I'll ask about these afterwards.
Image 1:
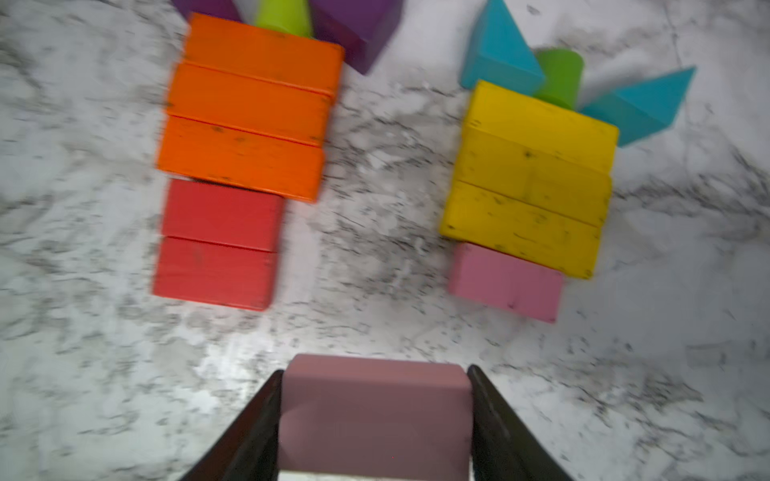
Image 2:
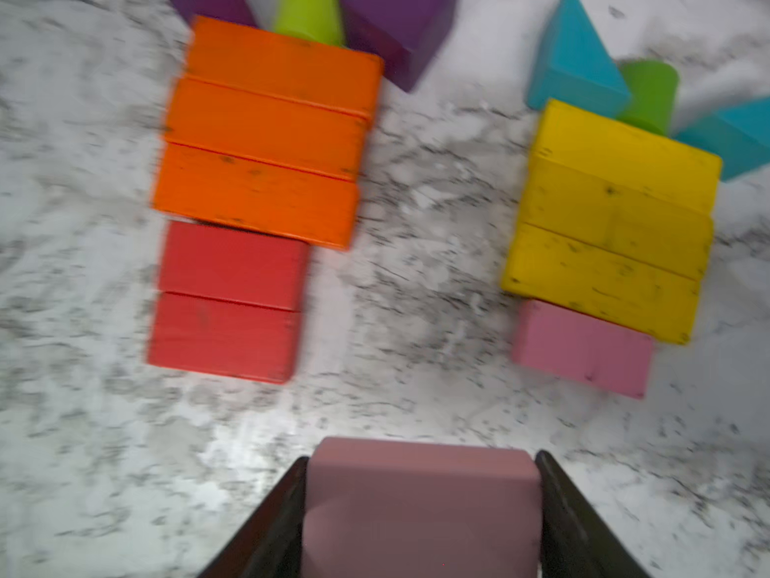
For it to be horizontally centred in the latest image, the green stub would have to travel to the left.
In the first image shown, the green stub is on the right.
